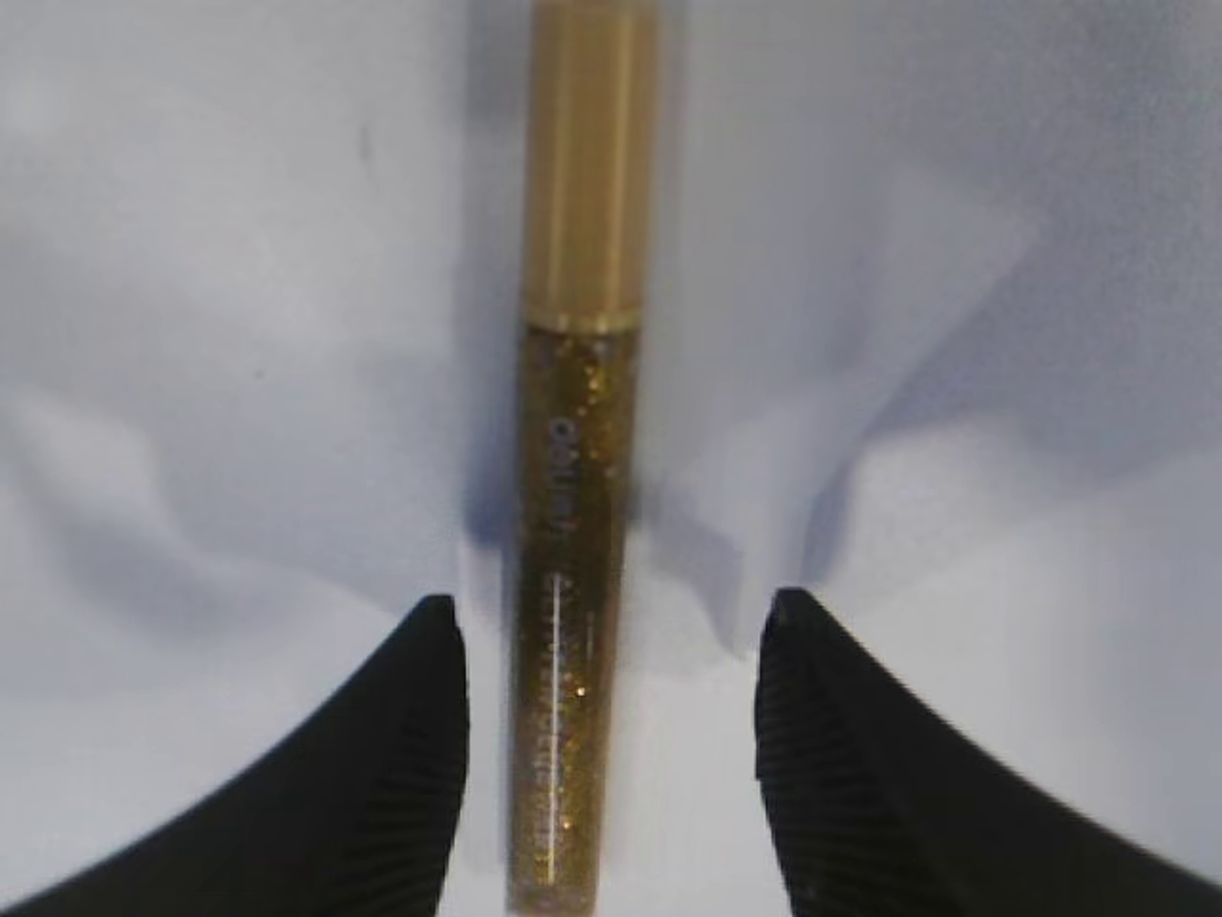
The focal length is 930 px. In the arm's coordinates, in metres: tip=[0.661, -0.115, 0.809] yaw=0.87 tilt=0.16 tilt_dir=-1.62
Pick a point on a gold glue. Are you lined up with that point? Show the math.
Gold glue: at (573, 478)
Spot straight below the gripper: (606, 619)
Gap right in the picture ≈ -0.004 m
Gap up in the picture ≈ 0.022 m
Picture right, in the arm's axes = (cos(yaw), sin(yaw)) = (cos(0.87), sin(0.87)) = (0.645, 0.764)
Picture up, in the arm's axes = (-sin(yaw), cos(yaw)) = (-0.764, 0.645)
Move = gap right × picture right + gap up × picture up = -0.004 × (0.645, 0.764) + 0.022 × (-0.764, 0.645) = (-0.019, 0.011) m
Goal = tip + move = (0.661, -0.115) + (-0.019, 0.011) = (0.642, -0.104) m
Length of the move = √((-0.019)² + 0.011²) = 0.022 m
Lined up (within 0.02 m)? 0.022 ≥ 0.02, so no
